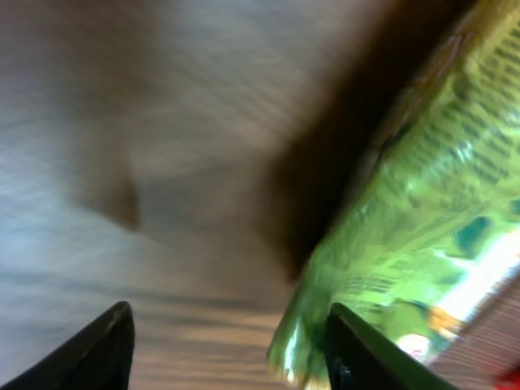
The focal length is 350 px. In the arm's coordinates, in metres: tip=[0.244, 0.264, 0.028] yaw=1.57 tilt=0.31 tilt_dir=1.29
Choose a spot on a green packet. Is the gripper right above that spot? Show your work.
Green packet: pixel (465, 204)
Spot straight below the gripper: (198, 245)
Gap right in the picture ≈ 0.073 m
Gap up in the picture ≈ 0.025 m
Picture right, in the arm's axes = (cos(yaw), sin(yaw)) = (cos(1.57), sin(1.57)) = (0.001, 1.000)
Picture up, in the arm's axes = (-sin(yaw), cos(yaw)) = (-1.000, 0.001)
Move = gap right × picture right + gap up × picture up = 0.073 × (0.001, 1.000) + 0.025 × (-1.000, 0.001) = (-0.025, 0.073) m
New position = tip + move = (0.244, 0.264) + (-0.025, 0.073) = (0.219, 0.337) m
Length of the move = √((-0.025)² + 0.073²) = 0.077 m
Lined up (within 0.02 m)? 0.077 ≥ 0.02, so no
